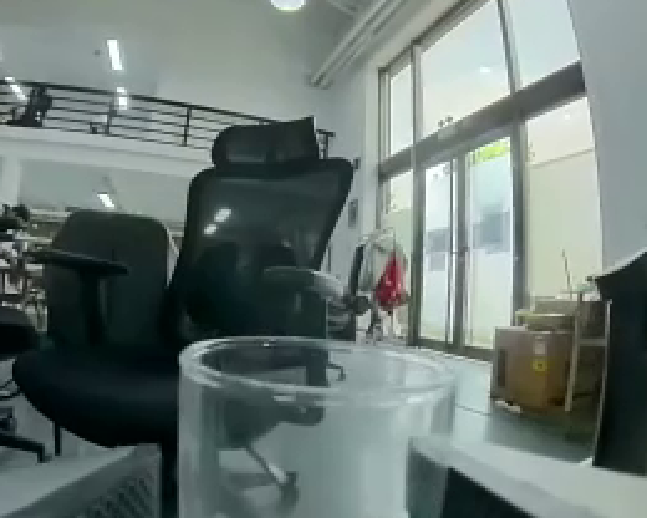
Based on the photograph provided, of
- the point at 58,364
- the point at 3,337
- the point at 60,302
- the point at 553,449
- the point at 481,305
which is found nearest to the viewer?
the point at 58,364

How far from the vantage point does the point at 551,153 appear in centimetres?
312.0

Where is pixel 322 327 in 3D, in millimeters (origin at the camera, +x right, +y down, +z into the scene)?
(-1, 119, 644)

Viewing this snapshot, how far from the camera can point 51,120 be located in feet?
15.816

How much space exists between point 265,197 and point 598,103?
9.182ft

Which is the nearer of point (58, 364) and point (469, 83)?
point (58, 364)

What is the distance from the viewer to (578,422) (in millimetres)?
1813

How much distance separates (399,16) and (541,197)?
3.282 meters

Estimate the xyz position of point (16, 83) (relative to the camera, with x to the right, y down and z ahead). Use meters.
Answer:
(-4.737, -2.786, 4.458)

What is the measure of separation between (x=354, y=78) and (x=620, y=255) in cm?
492.5

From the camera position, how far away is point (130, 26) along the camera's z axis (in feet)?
16.171

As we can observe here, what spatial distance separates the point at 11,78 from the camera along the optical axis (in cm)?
455.7

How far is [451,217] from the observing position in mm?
4235

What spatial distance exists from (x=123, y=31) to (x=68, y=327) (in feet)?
19.675

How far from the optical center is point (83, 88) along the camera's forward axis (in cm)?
485.4

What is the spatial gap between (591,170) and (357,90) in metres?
4.015

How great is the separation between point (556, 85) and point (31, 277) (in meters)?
5.817

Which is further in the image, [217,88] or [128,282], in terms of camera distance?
[217,88]

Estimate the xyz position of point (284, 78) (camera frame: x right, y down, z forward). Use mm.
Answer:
(-631, -3134, 6113)

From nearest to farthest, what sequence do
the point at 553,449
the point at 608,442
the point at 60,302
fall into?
the point at 608,442, the point at 60,302, the point at 553,449

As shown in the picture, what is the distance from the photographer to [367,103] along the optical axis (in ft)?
18.265

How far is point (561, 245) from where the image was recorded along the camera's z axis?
2985mm

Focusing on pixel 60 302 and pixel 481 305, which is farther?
pixel 481 305
